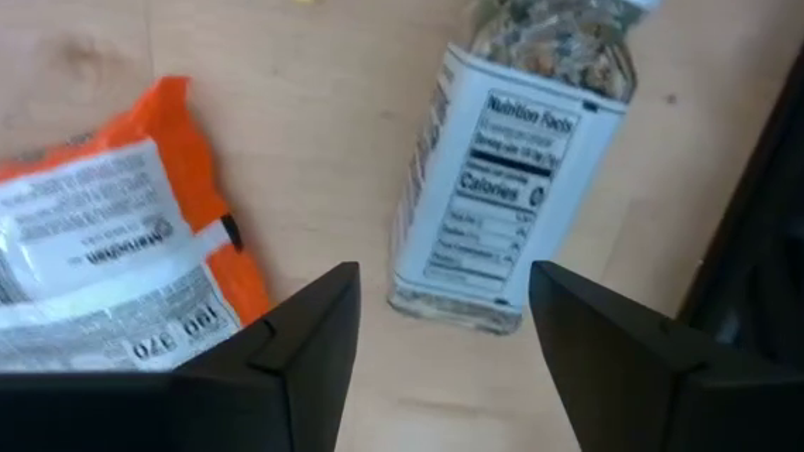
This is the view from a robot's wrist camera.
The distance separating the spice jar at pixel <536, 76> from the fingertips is 52 mm.
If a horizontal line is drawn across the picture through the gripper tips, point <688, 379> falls below it.
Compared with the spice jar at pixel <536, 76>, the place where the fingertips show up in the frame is lower.
